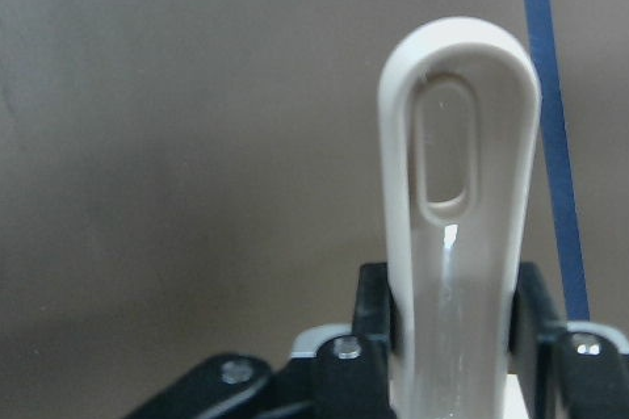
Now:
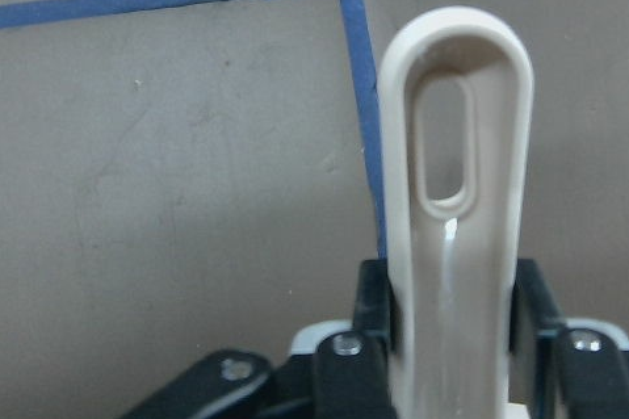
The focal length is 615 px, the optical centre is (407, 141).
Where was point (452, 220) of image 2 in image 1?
moved
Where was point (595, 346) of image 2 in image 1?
on the gripper
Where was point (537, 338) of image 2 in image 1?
on the gripper
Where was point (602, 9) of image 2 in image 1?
[183, 27]
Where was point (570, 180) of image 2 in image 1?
[161, 246]
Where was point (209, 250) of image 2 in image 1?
out of view
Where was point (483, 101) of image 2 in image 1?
moved
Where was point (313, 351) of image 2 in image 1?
on the gripper
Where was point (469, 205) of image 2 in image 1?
moved
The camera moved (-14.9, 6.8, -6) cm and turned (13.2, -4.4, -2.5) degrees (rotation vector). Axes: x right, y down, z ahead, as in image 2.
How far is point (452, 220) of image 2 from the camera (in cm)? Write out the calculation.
In image 1: it moved, so can't triangulate
Depth ≈ 15.3 cm
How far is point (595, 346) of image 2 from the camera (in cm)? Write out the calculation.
In image 1: it moves with the camera, so can't triangulate
Depth ≈ 10.8 cm
